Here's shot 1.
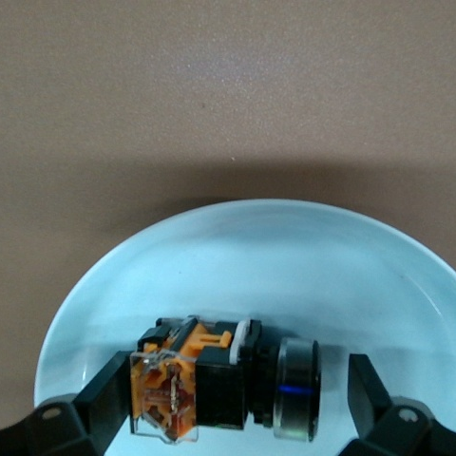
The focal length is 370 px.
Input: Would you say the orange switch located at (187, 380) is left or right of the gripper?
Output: left
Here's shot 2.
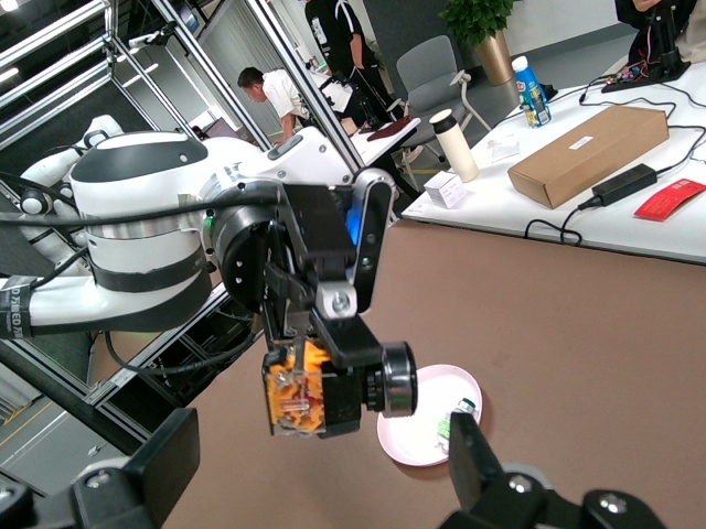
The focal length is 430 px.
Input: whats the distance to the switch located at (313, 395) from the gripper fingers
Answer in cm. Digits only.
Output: 7.6
